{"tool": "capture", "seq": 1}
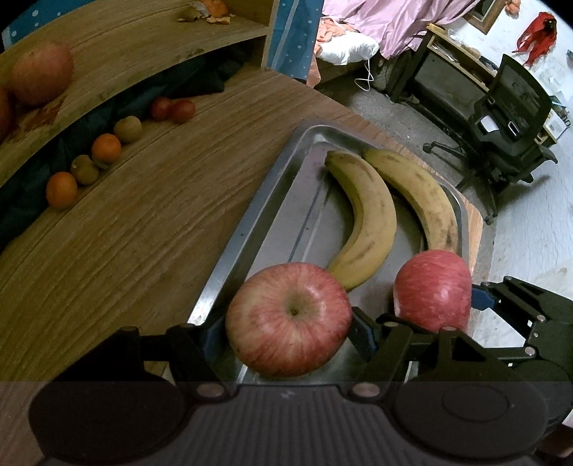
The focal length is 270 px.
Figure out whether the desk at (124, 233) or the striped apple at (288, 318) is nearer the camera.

That's the striped apple.

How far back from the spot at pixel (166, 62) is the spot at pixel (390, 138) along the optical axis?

Looks like 102 millimetres.

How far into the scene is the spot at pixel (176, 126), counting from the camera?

Roughly 233 millimetres from the viewpoint.

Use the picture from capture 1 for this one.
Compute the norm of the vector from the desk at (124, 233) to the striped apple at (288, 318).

Around 144 millimetres, point to point.

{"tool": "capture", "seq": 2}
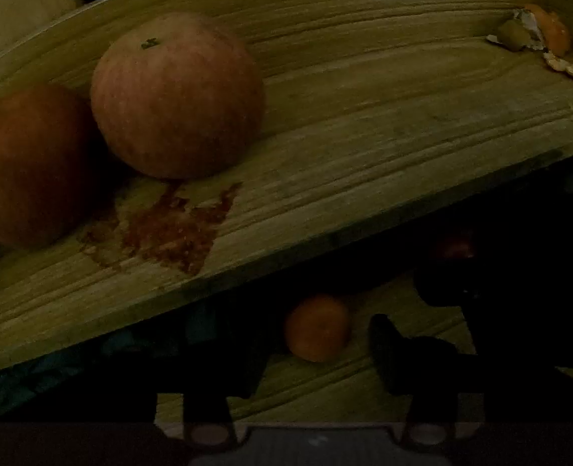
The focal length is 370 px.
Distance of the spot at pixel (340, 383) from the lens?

Depth: 153 millimetres.

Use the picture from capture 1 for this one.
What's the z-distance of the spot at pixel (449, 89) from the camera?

The camera is 1615 millimetres from the spot at pixel (449, 89).

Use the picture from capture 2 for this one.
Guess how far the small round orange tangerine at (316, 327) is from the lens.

About 148 millimetres from the camera.

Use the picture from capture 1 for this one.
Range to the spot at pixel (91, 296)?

I'd say 152 millimetres.

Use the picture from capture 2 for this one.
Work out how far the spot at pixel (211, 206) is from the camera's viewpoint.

That's 135 millimetres.

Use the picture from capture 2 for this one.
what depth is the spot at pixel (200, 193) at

Approximately 139 millimetres.

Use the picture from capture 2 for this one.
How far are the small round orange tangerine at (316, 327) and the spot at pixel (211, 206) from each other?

It comes to 64 millimetres.

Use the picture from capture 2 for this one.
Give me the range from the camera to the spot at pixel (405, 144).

The spot at pixel (405, 144) sits about 141 millimetres away.

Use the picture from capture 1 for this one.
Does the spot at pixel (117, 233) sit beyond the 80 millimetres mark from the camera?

Yes

